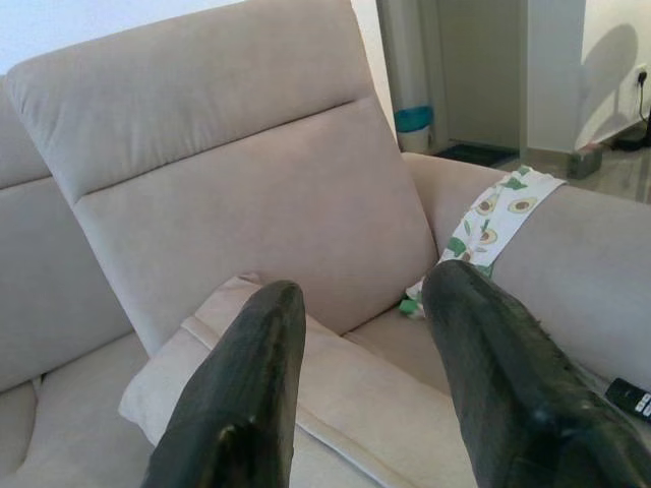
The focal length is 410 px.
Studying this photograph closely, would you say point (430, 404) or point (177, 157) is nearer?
point (430, 404)

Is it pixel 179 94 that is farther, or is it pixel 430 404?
pixel 179 94

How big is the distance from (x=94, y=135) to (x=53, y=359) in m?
0.58

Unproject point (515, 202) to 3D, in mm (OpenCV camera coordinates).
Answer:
(344, -79, 733)

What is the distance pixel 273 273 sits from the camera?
69.4 centimetres

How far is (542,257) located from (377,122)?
38.6 cm

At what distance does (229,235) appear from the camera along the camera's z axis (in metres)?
0.67

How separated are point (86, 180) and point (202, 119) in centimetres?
19.7

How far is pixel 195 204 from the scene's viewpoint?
2.150 ft

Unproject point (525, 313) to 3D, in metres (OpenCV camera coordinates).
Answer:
(0.036, 0.012, 0.073)

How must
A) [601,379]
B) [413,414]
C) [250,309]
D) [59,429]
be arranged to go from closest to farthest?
[250,309] → [413,414] → [601,379] → [59,429]

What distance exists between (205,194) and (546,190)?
1.951 feet

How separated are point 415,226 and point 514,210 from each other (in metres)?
0.18

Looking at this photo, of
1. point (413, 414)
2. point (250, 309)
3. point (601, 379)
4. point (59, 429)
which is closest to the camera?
point (250, 309)

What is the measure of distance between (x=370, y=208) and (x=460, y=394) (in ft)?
2.33

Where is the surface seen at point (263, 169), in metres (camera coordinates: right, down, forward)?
(-0.104, -0.132, 0.698)

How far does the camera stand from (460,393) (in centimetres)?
8.0

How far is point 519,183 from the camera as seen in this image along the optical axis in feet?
2.50

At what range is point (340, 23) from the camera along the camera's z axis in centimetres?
73.0

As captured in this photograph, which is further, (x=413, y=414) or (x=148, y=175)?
(x=148, y=175)

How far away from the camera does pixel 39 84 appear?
0.56 m

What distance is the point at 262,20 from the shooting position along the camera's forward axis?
0.67m

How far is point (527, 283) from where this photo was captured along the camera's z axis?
0.67 meters
